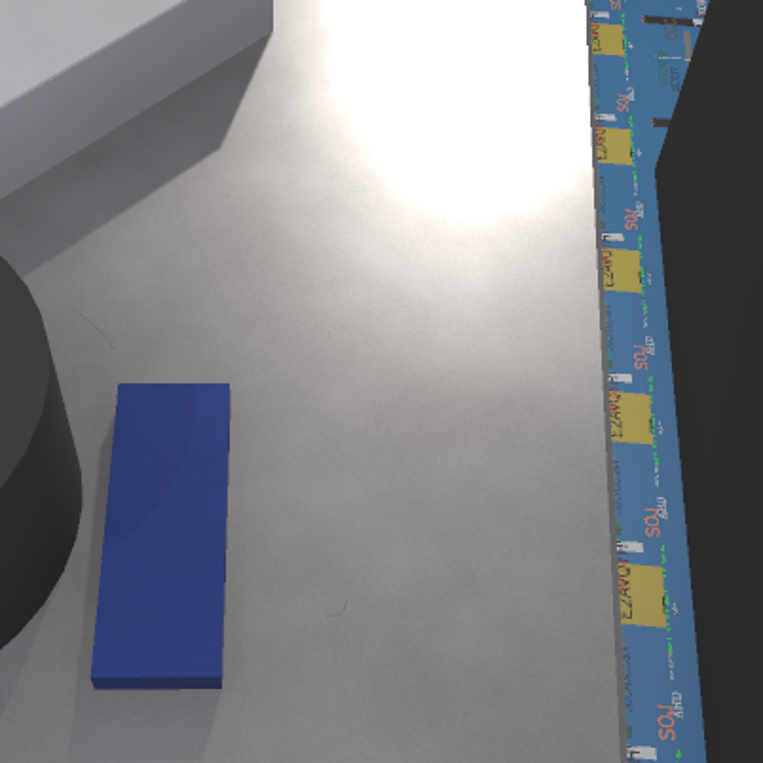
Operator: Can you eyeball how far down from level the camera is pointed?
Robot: 53 deg.
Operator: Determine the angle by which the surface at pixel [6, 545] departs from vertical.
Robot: 0 deg.
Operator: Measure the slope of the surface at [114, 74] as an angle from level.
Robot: 90 deg.
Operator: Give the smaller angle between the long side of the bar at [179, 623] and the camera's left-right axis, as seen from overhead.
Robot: 87 deg.
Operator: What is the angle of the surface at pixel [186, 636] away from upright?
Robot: 90 deg.
